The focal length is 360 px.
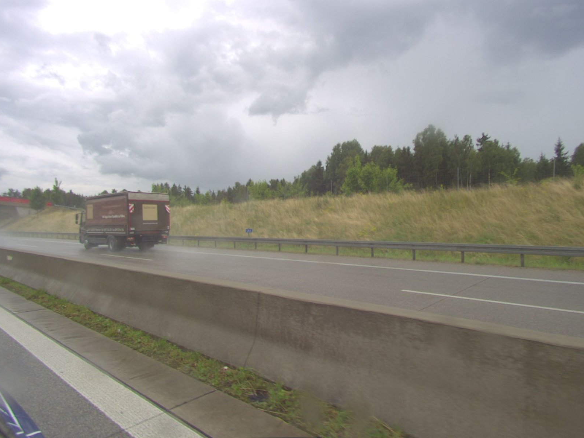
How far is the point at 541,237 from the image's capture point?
16201 mm

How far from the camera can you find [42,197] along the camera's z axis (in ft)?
247

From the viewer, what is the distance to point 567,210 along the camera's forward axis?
1712 centimetres

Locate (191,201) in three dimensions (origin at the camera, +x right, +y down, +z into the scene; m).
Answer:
(-6.42, -1.10, 23.20)

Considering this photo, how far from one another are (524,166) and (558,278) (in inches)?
3295

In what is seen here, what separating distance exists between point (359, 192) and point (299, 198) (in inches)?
233

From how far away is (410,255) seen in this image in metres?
17.8

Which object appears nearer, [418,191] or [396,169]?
[418,191]

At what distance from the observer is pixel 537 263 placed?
504 inches

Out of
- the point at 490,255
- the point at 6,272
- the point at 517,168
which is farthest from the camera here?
the point at 517,168

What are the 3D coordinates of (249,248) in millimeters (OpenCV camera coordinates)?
(-2740, 1848, 23494)

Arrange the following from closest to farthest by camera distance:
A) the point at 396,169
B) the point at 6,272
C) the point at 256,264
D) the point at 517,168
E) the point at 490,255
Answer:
the point at 6,272 → the point at 256,264 → the point at 490,255 → the point at 396,169 → the point at 517,168

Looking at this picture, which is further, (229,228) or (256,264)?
(229,228)

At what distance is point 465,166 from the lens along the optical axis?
69.1m

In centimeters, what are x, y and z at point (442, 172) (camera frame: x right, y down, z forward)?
(3115, -935, 7521)

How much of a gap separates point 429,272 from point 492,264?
139 inches

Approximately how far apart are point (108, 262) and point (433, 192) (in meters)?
19.0

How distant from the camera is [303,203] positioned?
2981 cm

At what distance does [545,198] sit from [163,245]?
66.1 ft

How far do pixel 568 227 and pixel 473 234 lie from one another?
3862 millimetres

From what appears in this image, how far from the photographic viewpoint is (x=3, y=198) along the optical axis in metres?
79.9

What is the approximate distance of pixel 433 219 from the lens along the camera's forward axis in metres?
20.9

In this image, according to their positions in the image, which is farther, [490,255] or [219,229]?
[219,229]
